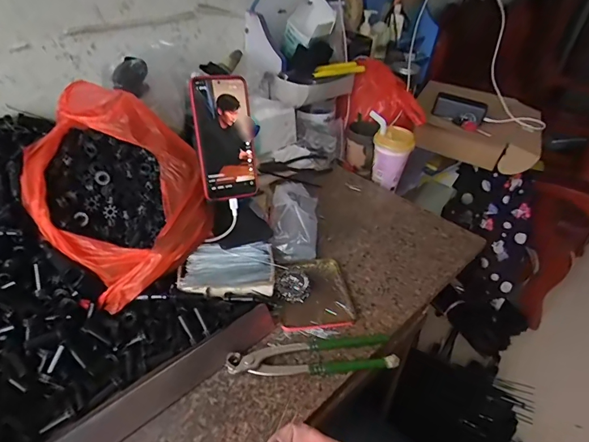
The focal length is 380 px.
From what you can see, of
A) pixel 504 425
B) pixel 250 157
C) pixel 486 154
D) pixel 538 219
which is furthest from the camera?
pixel 538 219

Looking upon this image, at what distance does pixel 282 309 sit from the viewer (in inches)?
20.29

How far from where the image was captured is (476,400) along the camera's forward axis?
116.2 cm

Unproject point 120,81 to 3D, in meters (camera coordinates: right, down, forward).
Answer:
(-0.287, -0.230, 0.635)

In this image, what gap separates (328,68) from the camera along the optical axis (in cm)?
87.2

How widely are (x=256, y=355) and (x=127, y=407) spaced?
0.466ft

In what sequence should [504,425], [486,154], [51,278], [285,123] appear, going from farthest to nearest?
[504,425], [486,154], [285,123], [51,278]

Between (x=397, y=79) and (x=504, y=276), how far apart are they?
2.696 ft

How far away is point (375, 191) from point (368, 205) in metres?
0.045

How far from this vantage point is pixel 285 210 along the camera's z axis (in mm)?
583

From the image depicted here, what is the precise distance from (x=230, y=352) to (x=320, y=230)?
11.28 inches

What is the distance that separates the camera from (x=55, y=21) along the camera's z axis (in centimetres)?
64.1

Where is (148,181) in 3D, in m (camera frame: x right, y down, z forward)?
(-0.208, -0.056, 0.549)

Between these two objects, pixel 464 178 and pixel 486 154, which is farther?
pixel 464 178

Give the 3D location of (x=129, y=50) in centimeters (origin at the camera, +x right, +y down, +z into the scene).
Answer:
(-32.0, -33.0, 74.5)

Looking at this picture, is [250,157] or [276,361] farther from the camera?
[250,157]

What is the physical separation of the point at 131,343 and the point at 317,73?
2.240 feet

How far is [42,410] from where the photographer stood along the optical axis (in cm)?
38.5

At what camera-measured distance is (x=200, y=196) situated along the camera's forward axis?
21.33 inches

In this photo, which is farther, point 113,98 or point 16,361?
point 113,98

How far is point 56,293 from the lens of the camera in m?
0.454

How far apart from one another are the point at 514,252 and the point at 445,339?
1.309 feet

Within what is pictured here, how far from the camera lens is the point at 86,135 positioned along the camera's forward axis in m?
0.551
